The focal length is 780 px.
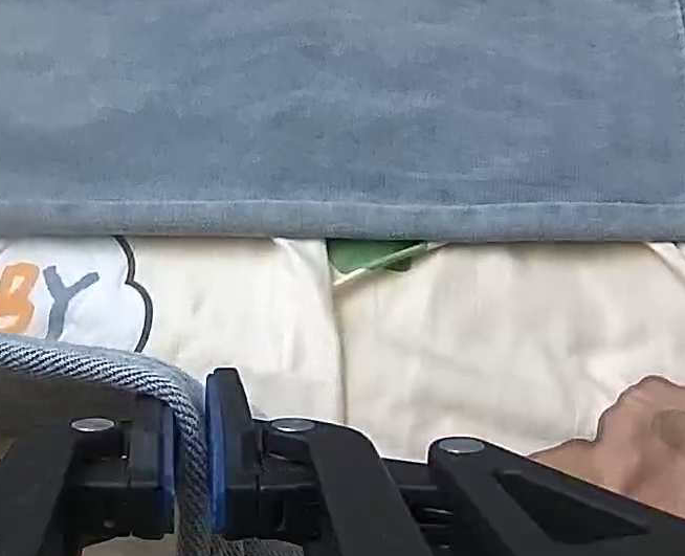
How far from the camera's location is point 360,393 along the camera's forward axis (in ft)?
1.210

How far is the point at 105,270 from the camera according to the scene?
1.287 ft

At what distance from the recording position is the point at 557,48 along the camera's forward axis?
1.524 feet

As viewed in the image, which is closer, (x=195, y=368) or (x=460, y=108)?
(x=195, y=368)

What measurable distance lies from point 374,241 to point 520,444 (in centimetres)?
12.8

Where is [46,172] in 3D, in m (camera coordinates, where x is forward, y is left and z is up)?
(0.409, 0.163, 0.058)

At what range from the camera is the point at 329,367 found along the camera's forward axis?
36.7 cm

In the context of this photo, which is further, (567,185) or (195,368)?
(567,185)

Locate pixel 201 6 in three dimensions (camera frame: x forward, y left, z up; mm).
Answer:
(464, 85, 170)

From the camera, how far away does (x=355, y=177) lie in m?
0.418

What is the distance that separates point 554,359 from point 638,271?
2.86 inches

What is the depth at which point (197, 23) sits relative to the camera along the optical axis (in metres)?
0.458

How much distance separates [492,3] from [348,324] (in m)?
0.236

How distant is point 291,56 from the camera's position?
44.6 centimetres

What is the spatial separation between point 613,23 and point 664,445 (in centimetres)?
26.7

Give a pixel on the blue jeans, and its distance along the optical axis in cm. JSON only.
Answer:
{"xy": [159, 81], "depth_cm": 43.8}

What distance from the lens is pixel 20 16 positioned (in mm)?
459
